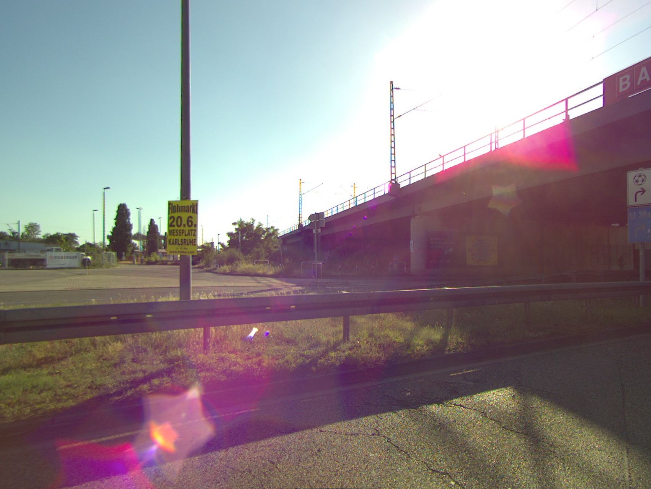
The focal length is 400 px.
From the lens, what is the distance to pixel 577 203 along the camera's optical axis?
98.3 ft

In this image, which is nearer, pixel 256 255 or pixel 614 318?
pixel 614 318

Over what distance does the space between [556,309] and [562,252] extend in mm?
35569

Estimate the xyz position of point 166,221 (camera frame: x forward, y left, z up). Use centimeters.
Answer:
(690, 271, 38)

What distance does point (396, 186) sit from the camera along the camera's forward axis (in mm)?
31961

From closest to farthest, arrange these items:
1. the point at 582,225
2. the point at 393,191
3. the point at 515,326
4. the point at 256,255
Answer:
1. the point at 515,326
2. the point at 393,191
3. the point at 256,255
4. the point at 582,225

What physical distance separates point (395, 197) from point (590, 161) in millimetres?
19799

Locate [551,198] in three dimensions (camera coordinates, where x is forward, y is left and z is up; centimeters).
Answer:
(2604, -1490, 292)

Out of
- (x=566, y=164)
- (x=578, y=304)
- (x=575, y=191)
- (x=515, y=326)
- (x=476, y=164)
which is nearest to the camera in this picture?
(x=515, y=326)

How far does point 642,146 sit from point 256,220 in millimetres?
49605

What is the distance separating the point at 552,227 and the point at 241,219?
3926cm

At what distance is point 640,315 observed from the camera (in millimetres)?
8112

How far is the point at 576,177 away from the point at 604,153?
2401 mm

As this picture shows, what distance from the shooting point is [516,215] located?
37.7m

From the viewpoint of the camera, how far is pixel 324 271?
99.1 ft

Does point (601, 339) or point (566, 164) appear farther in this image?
point (566, 164)

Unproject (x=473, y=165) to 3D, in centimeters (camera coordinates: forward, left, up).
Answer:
(2215, -826, 424)

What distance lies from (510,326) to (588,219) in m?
46.4

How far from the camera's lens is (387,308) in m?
5.72

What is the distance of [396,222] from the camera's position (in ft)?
152

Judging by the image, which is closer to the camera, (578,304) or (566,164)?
(578,304)

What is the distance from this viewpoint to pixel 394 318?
25.0 feet

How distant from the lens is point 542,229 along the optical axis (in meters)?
37.6
